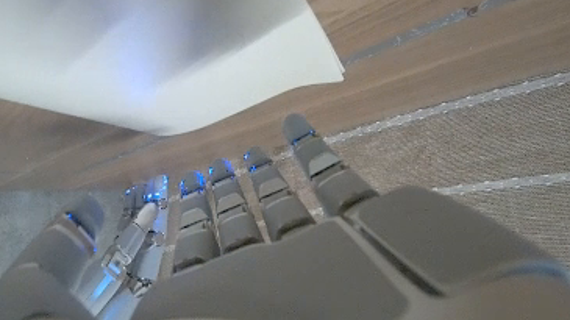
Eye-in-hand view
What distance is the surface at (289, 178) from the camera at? About 66.4 cm.
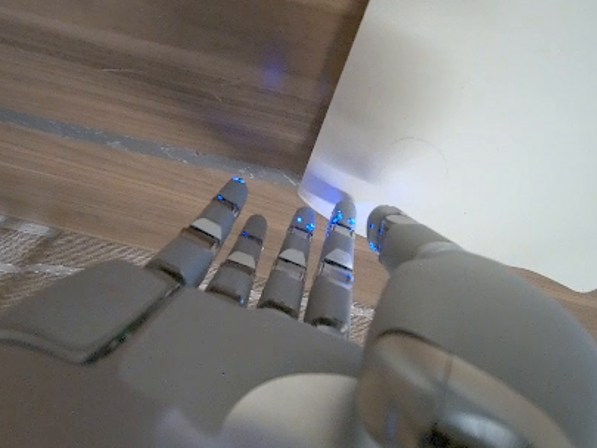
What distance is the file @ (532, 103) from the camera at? About 14.6 cm.
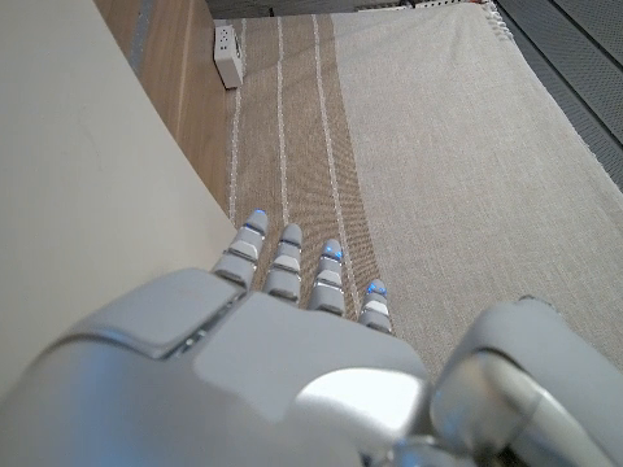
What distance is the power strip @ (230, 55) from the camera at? About 75.8 cm.
